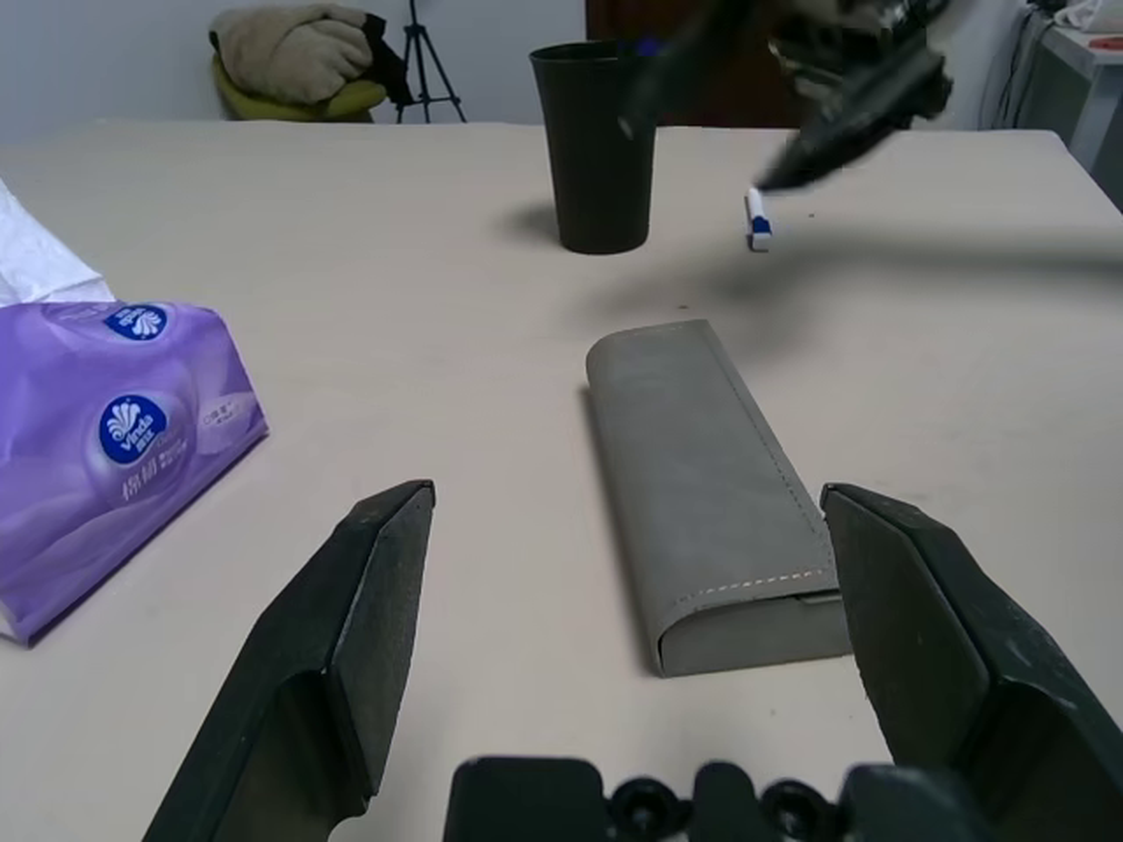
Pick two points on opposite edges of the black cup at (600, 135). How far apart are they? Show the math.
Real size ~ 13.2 cm
Edge pixels: (585, 43), (619, 252)
Size in the image = sqrt((619 - 585)**2 + (252 - 43)**2) = 212 px
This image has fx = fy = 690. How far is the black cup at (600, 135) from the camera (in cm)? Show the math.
Depth = focal length * real size / size in the image = 690 * 13.2 / 212 = 43.0 cm
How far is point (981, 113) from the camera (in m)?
1.857
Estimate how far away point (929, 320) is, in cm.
34.3
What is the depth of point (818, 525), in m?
0.194
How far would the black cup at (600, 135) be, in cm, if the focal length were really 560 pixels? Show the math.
Depth = focal length * real size / size in the image = 560 * 13.2 / 212 = 34.9 cm
